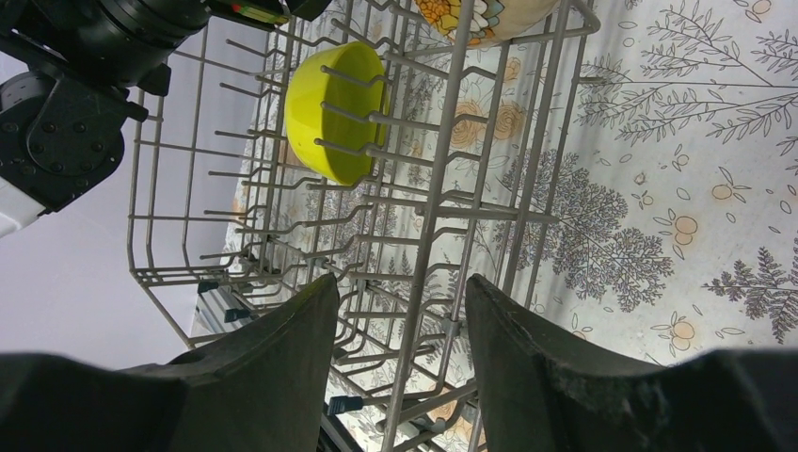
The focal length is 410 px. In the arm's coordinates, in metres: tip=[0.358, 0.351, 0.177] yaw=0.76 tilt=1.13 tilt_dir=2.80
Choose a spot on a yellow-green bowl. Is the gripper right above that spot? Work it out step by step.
Yellow-green bowl: pixel (314, 122)
Spot straight below the gripper: (580, 268)
Gap right in the picture ≈ -0.132 m
Gap up in the picture ≈ 0.102 m
Picture right, in the arm's axes = (cos(yaw), sin(yaw)) = (cos(0.76), sin(0.76)) = (0.725, 0.689)
Picture up, in the arm's axes = (-sin(yaw), cos(yaw)) = (-0.689, 0.725)
Move = gap right × picture right + gap up × picture up = -0.132 × (0.725, 0.689) + 0.102 × (-0.689, 0.725) = (-0.166, -0.017) m
Target = tip + move = (0.358, 0.351) + (-0.166, -0.017) = (0.192, 0.334) m
Distance to move = √((-0.166)² + (-0.017)²) = 0.167 m
Lined up (within 0.02 m)? 0.167 ≥ 0.02, so no
